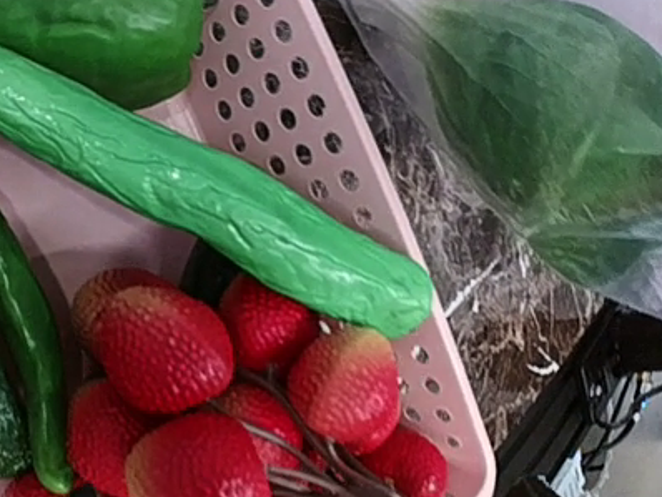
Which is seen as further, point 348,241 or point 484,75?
point 484,75

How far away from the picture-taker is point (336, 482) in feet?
0.569

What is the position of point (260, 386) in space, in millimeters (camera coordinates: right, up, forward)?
(-23, -45, 183)

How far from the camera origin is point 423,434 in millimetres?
233

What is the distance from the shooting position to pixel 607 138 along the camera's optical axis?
17.6 centimetres

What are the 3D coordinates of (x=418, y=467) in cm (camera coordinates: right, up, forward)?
(3.4, -8.4, 20.6)

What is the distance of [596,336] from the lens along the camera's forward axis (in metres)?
0.498

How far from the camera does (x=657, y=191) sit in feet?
0.572

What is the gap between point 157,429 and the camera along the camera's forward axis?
0.148 m

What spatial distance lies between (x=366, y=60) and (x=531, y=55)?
0.520 feet

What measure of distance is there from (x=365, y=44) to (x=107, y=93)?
19.8cm

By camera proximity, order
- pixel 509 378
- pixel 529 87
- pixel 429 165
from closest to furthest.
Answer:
pixel 529 87
pixel 429 165
pixel 509 378

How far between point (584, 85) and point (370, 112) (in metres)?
0.167

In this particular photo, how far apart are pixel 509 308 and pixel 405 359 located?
0.682ft

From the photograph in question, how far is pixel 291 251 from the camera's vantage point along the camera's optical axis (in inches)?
6.64

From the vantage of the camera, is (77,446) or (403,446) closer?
(77,446)

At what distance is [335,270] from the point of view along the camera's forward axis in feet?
0.573

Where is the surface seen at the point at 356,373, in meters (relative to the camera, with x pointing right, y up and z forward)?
(0.008, -0.037, 0.166)

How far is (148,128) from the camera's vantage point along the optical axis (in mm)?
153

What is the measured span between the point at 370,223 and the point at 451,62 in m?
0.084

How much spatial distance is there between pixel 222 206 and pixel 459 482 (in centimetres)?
15.4

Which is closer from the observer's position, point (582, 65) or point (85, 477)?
point (85, 477)

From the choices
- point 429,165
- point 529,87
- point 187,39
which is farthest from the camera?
point 429,165
